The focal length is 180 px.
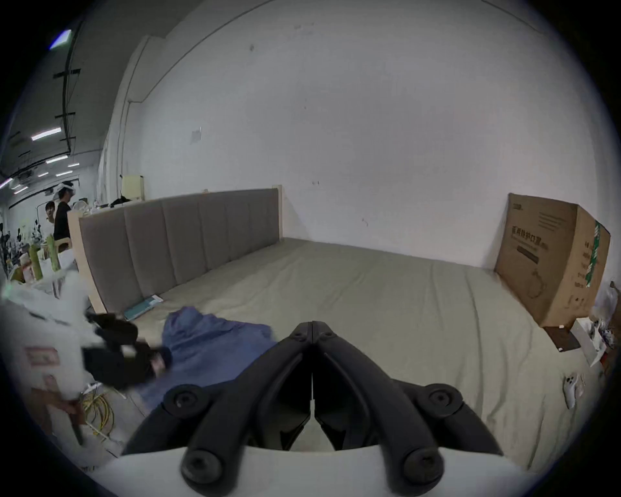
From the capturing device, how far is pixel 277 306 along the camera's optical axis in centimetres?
54.6

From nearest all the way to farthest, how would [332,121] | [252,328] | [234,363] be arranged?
[234,363], [252,328], [332,121]

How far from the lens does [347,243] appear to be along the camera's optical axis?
1.16 m

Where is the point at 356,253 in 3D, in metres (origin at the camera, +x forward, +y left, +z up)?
(1.007, -0.258, -0.026)

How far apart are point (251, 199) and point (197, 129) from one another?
1385mm

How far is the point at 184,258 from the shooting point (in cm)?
64.0

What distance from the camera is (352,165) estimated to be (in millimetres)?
1004

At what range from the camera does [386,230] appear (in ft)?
3.39

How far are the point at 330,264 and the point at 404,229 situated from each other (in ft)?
1.68

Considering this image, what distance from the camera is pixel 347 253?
1.00m

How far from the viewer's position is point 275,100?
104.6 cm

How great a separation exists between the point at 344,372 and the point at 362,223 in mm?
1086

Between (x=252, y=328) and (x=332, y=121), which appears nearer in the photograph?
(x=252, y=328)

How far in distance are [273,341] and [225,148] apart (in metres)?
1.59

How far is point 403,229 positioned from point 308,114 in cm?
95.4

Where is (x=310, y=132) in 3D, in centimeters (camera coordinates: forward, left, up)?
(103.6, -0.3, 75.4)

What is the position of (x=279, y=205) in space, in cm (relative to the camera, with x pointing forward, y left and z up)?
(122.7, 21.4, 29.7)

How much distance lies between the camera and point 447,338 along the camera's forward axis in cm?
37.7

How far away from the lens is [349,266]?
0.85m

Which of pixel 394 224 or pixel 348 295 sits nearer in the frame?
pixel 348 295

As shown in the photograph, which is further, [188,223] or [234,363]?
[188,223]

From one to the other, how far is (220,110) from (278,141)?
81.3 cm

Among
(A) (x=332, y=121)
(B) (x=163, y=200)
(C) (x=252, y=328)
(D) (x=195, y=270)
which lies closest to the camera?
(C) (x=252, y=328)
